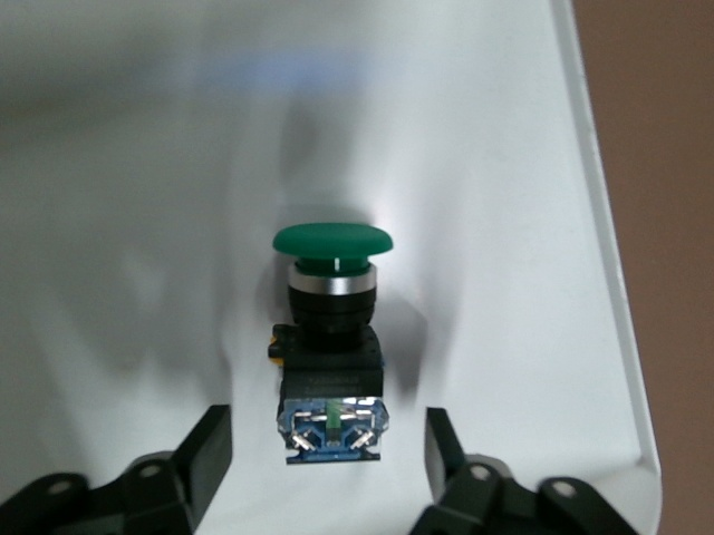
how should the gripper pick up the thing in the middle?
grip the black body gently by its sides
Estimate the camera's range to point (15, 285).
About 0.152 m.
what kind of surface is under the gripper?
it's a smooth, shiny white surface with a raised edge, next to a brown area.
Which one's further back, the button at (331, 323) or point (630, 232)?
Point (630, 232) is the more distant one.
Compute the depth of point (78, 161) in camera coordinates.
Estimated at 0.148 m.
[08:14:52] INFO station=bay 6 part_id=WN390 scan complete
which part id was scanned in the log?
the scanned part id was WN390.
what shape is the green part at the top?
a rounded mushroom cap
